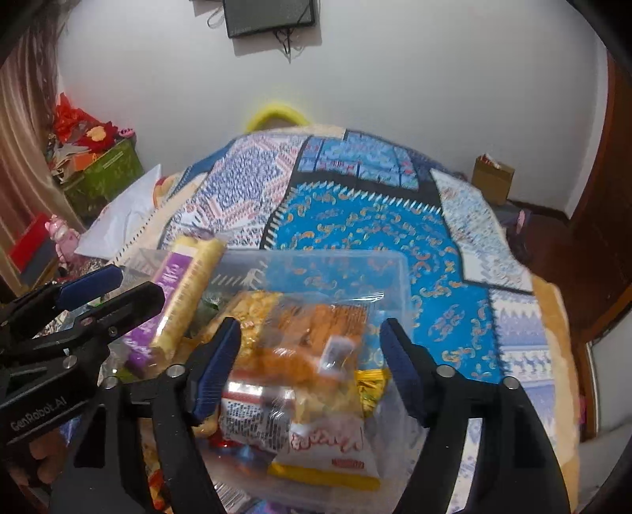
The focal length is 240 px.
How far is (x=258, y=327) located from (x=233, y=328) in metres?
0.062

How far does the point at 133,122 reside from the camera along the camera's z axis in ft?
3.436

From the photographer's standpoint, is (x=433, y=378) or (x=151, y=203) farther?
(x=151, y=203)

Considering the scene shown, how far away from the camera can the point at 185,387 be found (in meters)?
0.066

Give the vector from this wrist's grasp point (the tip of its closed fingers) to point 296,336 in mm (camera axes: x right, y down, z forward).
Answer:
(-9, 8, 14)

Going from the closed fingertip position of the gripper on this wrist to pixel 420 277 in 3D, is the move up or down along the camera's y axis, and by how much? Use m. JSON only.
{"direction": "up", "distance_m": 0.022}

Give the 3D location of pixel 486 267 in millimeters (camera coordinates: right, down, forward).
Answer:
(203, 6, 227)

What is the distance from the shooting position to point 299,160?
36.4 centimetres

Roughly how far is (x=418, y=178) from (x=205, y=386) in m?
0.391

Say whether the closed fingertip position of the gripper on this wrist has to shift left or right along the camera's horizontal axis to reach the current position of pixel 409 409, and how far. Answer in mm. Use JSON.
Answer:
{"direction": "right", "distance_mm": 33}

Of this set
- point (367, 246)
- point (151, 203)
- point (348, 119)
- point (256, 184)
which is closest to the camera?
point (367, 246)

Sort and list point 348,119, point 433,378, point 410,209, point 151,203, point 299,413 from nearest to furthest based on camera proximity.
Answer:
point 433,378 < point 299,413 < point 410,209 < point 151,203 < point 348,119

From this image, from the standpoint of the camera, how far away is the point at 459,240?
264 mm

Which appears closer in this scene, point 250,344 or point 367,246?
point 250,344

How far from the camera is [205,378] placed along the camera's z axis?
0.228 feet

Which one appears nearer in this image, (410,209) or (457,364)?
(457,364)

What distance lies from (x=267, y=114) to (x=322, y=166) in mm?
925

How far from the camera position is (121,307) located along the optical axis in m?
0.088

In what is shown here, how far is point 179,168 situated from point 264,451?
1.604 m

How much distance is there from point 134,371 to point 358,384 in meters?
0.147

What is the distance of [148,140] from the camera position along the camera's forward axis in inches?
45.60

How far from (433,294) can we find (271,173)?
0.281 meters

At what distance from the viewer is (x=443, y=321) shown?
19.0 centimetres

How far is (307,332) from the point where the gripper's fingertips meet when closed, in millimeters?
15

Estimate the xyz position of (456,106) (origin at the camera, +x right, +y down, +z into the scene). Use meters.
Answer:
(0.720, -0.758, 0.846)

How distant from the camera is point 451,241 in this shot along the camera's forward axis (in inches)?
10.13

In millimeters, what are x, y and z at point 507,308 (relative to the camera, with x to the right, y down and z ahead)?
(212, 49, 193)
